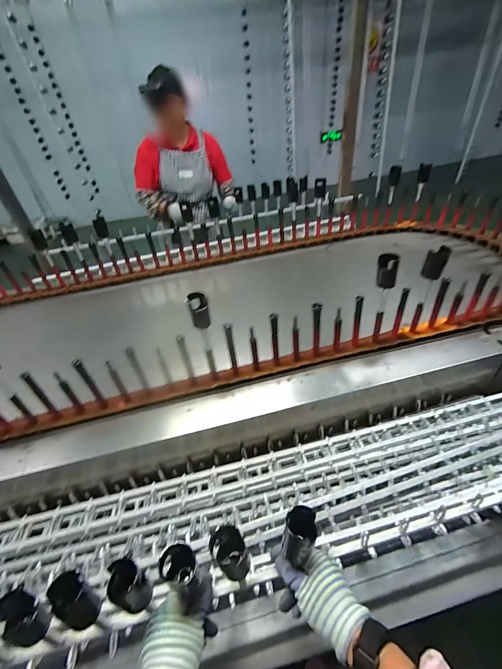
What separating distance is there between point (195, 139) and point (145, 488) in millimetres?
1598

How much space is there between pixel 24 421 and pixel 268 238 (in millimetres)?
992

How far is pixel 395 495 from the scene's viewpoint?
624 mm

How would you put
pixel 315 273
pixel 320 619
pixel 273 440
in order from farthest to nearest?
1. pixel 315 273
2. pixel 273 440
3. pixel 320 619

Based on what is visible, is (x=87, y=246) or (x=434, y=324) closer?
(x=434, y=324)

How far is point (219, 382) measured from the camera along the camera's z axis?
2.363 feet

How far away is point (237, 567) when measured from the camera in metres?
0.371

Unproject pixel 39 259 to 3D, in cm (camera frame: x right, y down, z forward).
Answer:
(-76.4, -27.1, 110.2)

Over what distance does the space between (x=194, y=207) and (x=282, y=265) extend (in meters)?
0.682

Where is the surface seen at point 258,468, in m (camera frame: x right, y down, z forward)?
(0.017, 0.308, 0.701)

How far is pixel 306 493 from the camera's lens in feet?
2.170

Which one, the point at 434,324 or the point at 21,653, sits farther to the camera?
the point at 434,324

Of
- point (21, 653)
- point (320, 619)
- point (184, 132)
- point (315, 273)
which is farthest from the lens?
point (184, 132)

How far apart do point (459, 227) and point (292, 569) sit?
132.4 centimetres

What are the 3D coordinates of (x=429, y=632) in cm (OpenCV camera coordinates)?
(51.5, 86.0, 88.2)

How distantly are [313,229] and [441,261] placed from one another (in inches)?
26.99

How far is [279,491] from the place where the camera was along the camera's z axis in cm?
65.1

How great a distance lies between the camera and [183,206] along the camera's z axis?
1111 mm

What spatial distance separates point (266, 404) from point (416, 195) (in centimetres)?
109.9

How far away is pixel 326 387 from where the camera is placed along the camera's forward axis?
28.30 inches

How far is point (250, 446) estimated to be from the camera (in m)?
0.742

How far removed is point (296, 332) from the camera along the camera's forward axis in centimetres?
69.6

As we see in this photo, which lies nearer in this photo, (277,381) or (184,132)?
(277,381)
